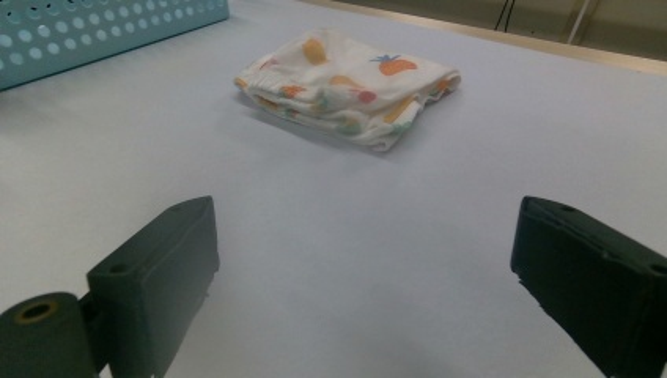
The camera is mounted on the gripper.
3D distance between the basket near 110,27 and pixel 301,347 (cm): 38
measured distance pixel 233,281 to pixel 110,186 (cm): 11
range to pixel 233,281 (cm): 16
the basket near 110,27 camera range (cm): 35
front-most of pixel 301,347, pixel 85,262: pixel 301,347
